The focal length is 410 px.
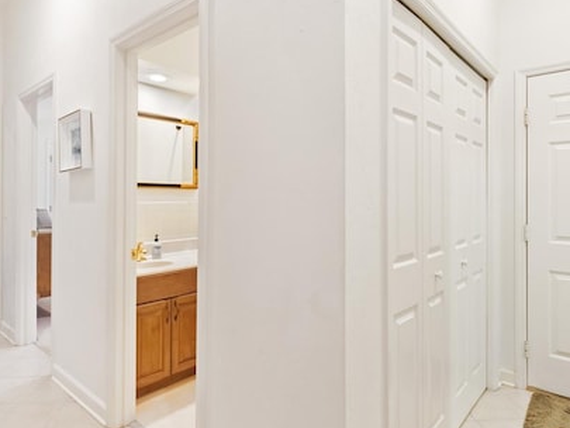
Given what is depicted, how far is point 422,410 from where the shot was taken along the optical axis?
1729 millimetres

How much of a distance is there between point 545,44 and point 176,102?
9.10 ft

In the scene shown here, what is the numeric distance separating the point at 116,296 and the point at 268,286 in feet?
3.70

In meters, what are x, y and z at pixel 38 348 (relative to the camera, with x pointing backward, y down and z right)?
(-3.42, 1.13, -2.07)

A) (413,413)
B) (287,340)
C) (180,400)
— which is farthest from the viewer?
(180,400)

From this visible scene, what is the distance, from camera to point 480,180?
2544 millimetres

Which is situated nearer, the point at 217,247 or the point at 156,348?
the point at 217,247

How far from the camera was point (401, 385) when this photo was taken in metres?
1.54

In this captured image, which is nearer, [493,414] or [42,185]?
[493,414]

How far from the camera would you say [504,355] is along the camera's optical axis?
281 cm

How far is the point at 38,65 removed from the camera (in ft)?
9.87

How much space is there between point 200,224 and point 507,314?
7.41 ft

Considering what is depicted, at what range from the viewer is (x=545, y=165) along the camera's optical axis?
2.62 meters

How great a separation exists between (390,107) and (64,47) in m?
2.34

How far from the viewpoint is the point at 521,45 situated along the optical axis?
266 cm

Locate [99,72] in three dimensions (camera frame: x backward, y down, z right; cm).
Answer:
(-229, -81, -106)

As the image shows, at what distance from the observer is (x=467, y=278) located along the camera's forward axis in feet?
7.54

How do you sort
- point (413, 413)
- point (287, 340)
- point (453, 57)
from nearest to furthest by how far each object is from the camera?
point (287, 340) < point (413, 413) < point (453, 57)

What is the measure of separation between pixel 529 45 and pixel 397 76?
67.6 inches

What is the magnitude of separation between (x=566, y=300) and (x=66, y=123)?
332 centimetres

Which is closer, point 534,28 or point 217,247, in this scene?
point 217,247

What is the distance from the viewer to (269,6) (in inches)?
54.3

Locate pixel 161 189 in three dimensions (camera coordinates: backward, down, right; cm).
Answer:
(-340, -21, -104)
